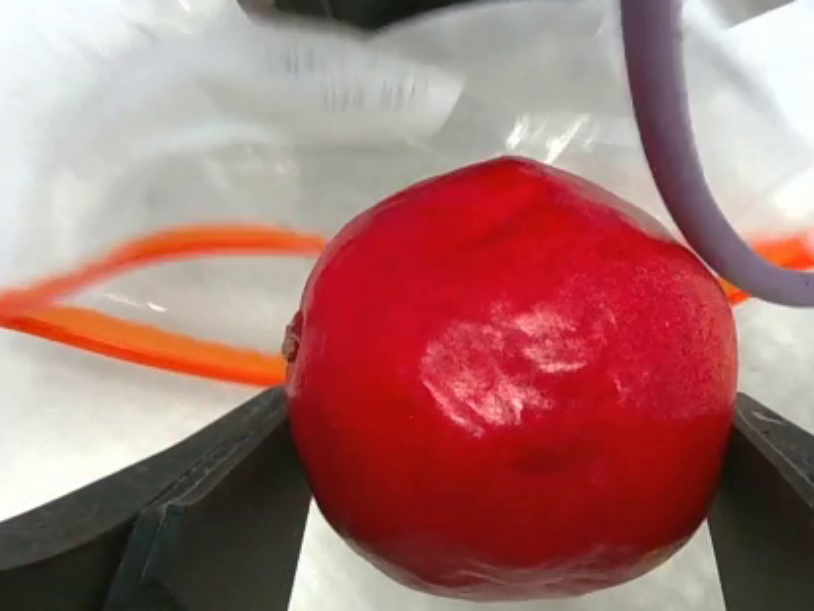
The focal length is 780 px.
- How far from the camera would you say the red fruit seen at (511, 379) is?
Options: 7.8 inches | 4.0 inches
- 4.0 inches
